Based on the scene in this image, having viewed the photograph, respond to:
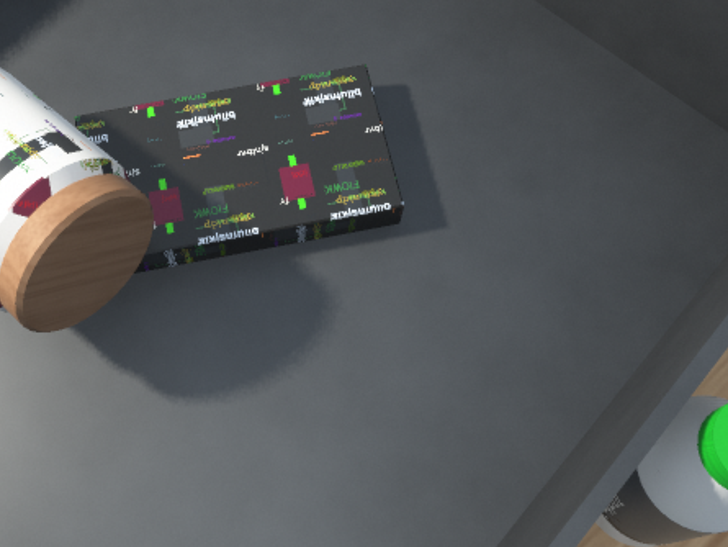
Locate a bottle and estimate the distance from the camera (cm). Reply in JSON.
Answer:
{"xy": [709, 472], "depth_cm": 32.6}

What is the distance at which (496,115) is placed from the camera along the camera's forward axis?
487mm

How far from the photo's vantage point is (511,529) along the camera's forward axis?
1.355ft

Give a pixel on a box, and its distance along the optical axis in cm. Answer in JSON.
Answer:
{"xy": [254, 164], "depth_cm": 44.4}

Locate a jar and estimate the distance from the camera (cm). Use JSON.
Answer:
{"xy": [12, 197], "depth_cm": 34.8}

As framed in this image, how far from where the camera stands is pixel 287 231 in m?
0.439

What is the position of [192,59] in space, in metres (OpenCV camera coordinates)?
(-0.090, -0.112, 0.487)

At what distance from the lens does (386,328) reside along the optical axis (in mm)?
444

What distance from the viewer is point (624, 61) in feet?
1.648

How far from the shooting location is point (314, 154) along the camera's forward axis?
17.63 inches

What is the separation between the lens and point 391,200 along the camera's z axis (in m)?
0.442

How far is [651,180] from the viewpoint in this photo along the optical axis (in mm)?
480
